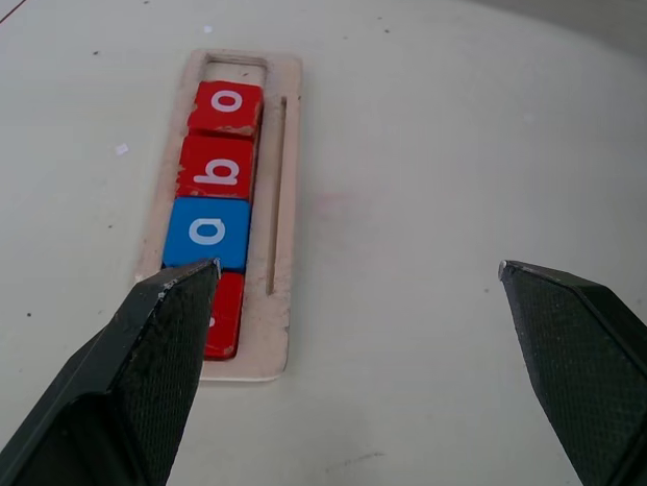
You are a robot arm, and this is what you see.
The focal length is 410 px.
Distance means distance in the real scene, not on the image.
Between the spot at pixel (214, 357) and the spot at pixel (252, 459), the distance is 3.7 cm.
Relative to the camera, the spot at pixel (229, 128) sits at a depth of 19.2 cm.
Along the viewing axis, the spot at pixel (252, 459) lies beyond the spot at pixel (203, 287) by 4.7 cm.
